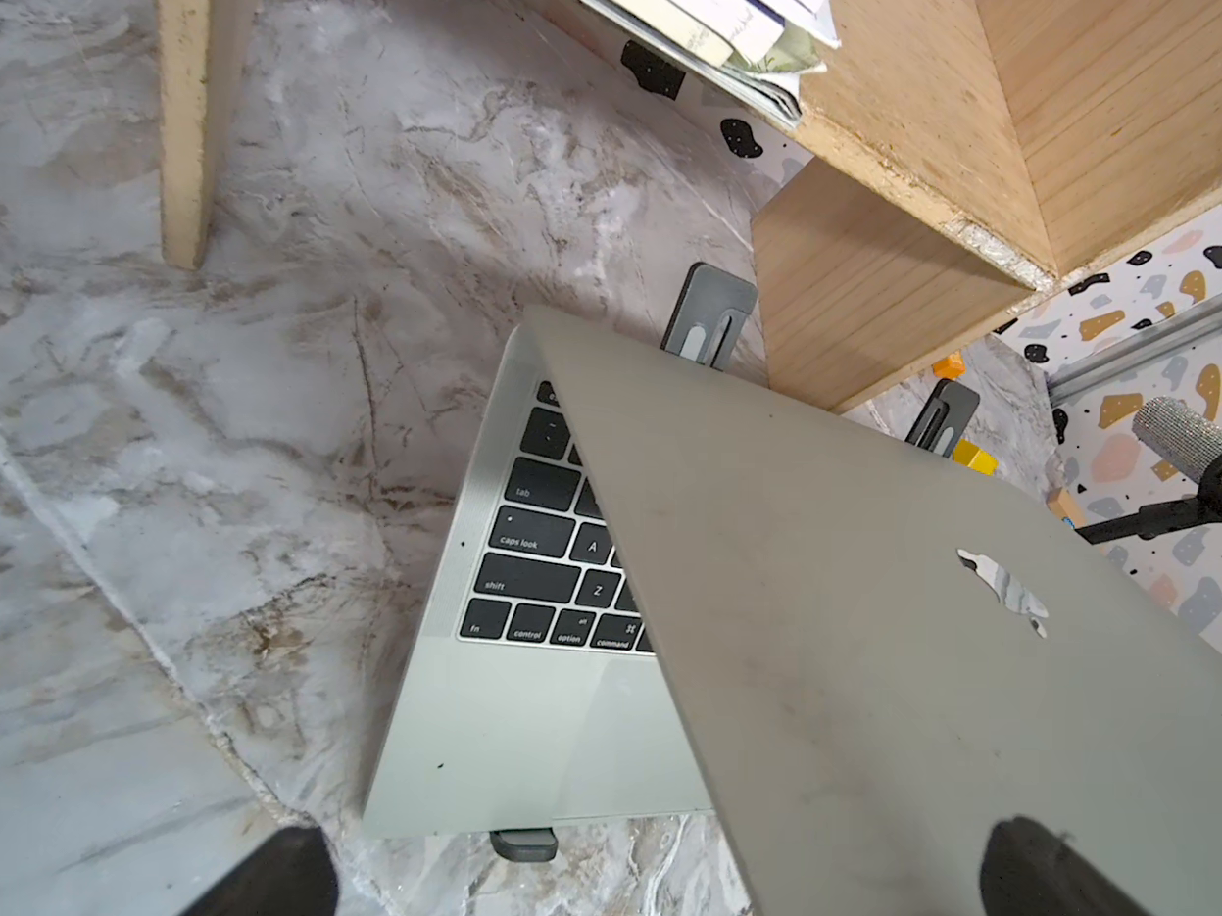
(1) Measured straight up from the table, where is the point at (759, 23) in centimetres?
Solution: 24.1
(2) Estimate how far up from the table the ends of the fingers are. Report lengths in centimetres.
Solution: 24.1
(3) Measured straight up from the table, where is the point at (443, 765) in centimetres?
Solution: 3.1
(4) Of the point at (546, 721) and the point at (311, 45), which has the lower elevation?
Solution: point at (311, 45)
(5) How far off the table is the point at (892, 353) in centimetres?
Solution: 11.1
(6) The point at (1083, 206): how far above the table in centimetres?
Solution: 23.2
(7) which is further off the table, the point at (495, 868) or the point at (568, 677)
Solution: point at (568, 677)
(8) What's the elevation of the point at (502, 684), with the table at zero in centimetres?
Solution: 5.9
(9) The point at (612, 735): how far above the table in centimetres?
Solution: 4.3
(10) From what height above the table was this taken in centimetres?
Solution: 33.0
